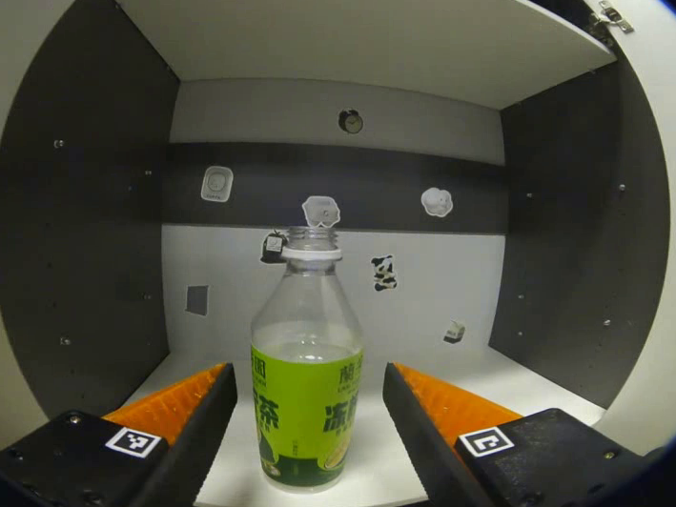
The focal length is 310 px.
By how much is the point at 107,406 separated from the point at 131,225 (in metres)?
0.206

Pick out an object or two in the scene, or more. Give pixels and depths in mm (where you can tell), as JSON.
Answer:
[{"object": "back wall", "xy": [427, 288], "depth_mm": 404}, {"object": "clear bottle", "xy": [305, 383]}]

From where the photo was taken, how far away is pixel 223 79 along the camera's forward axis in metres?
0.316

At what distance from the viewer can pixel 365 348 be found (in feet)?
1.318

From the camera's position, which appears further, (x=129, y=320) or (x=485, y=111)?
(x=485, y=111)

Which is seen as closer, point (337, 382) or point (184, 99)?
point (337, 382)

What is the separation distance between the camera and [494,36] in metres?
0.200

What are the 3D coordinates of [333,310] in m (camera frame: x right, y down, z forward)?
(-0.002, 0.030, 0.141)

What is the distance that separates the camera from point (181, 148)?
0.318 m

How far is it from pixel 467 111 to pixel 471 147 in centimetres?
6.5

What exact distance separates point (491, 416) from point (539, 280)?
327mm

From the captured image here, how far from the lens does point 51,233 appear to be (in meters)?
0.135

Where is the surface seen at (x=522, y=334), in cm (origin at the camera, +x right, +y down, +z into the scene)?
(26.4, 13.2, 36.2)

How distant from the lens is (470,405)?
0.103m

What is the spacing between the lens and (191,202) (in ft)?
1.082

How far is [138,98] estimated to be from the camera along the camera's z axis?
0.716 ft

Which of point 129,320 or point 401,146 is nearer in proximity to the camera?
point 129,320

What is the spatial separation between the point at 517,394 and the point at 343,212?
0.338 m
